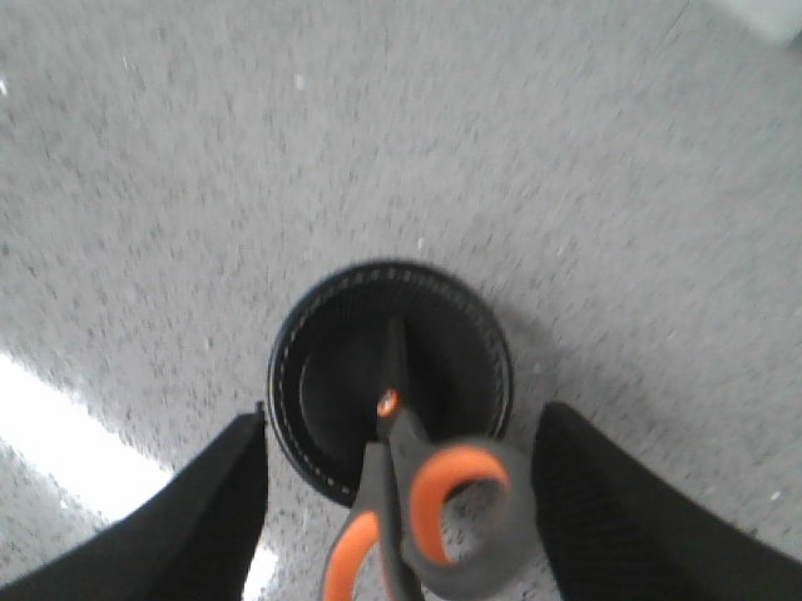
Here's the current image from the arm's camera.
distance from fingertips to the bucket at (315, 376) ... 12 cm.
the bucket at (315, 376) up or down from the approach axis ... Down.
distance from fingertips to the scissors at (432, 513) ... 3 cm.
